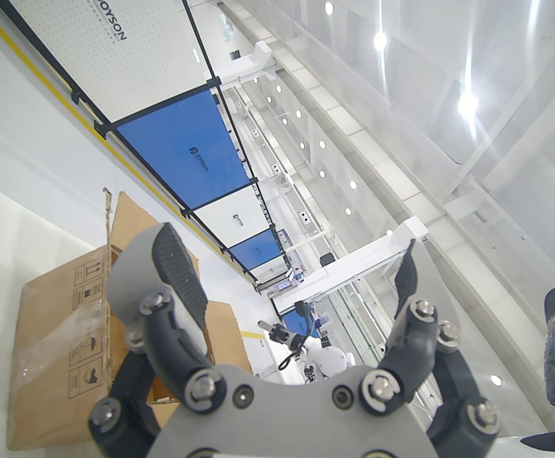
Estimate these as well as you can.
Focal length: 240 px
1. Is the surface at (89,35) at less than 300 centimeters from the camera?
Yes
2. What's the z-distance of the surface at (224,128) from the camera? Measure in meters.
Approx. 2.69 meters
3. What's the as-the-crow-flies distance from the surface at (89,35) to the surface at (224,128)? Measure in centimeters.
Approx. 131 centimeters
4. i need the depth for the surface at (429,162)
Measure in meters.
Approx. 6.64 meters
